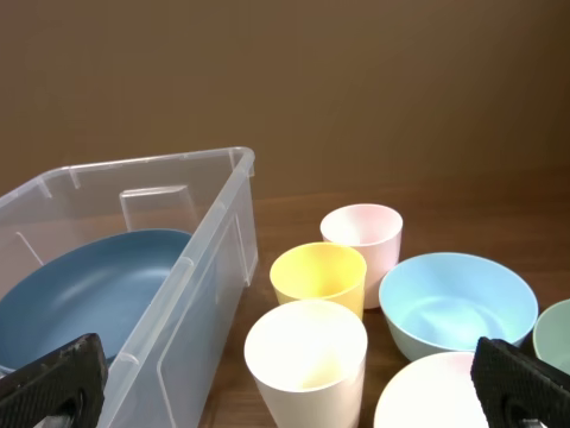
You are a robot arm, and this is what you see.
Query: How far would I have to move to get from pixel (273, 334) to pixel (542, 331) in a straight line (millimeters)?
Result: 193
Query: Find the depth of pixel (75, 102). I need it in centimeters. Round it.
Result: 59
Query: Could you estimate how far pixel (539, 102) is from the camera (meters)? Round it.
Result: 0.53
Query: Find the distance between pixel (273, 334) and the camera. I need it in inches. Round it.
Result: 10
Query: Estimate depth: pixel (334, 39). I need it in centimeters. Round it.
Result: 52
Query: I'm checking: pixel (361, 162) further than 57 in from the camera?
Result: Nope.
